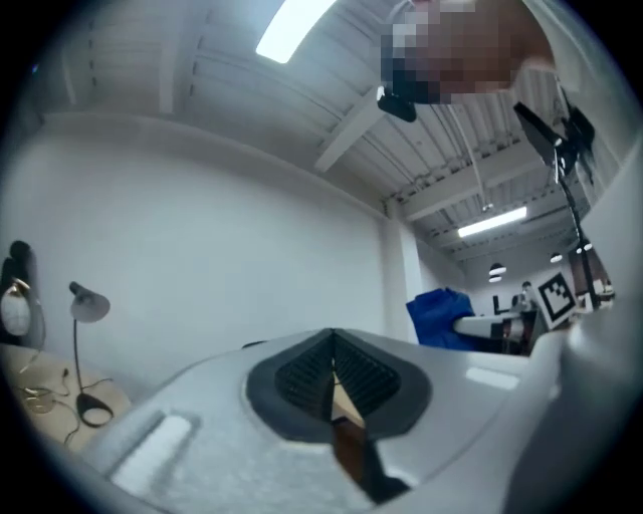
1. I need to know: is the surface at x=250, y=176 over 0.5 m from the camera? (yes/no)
yes
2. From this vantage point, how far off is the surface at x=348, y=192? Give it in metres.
Roughly 1.638 m from the viewpoint.
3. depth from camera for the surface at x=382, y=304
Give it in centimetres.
Roughly 166.2 cm.
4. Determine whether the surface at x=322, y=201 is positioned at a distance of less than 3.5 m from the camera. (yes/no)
yes
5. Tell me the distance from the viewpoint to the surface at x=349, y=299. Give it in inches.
Somewhere near 55.0 in.
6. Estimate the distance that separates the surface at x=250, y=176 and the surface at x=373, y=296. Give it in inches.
I get 66.0 in.
